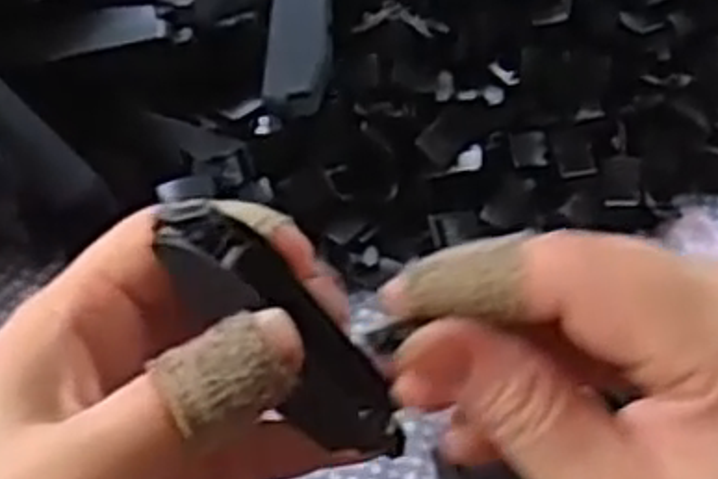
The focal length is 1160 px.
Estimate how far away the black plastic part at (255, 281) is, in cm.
25.6
